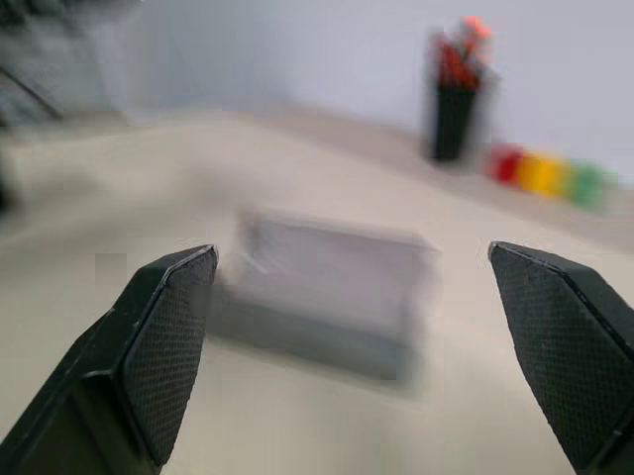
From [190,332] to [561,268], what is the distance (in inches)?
2.94

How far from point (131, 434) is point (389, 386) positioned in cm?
17.6

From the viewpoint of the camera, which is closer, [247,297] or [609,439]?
[609,439]

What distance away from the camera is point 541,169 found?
1.495ft

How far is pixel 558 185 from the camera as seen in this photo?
44.8 cm

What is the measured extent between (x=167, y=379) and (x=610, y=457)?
74 mm

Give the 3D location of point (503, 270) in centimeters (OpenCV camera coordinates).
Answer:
(4.6, 0.8, 9.3)

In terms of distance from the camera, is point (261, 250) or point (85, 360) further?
point (261, 250)

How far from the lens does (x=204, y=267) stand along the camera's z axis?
0.092 meters

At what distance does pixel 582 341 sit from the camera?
0.215ft

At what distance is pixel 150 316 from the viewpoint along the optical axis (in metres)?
0.064

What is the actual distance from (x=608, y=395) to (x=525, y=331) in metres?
0.024

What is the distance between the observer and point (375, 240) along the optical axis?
277 mm

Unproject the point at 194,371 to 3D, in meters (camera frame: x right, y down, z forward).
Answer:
(-0.025, 0.029, 0.084)

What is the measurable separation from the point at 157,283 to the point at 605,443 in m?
0.079

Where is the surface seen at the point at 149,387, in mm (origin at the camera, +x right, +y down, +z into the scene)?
(-27, 25, 63)

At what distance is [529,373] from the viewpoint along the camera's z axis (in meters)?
0.082

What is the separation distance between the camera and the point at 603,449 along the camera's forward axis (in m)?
0.061

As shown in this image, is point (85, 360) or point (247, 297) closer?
point (85, 360)

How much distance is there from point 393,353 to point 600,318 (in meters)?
0.149

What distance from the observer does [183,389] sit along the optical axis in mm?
77
